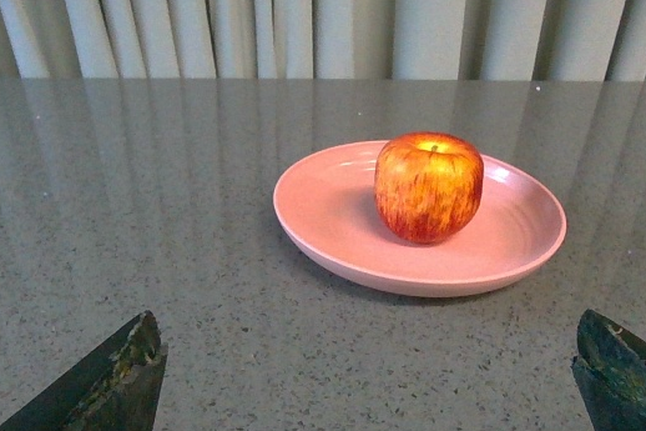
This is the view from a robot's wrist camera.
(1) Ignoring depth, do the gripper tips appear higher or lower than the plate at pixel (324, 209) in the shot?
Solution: Lower.
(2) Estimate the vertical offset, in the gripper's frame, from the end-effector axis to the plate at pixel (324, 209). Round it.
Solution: 11 cm down.
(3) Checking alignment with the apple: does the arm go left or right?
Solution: Right.
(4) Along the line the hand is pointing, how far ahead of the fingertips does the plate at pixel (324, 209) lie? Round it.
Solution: Approximately 24 cm.
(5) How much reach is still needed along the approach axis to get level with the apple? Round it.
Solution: Approximately 19 cm.
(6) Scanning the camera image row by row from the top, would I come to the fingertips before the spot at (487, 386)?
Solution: Yes.
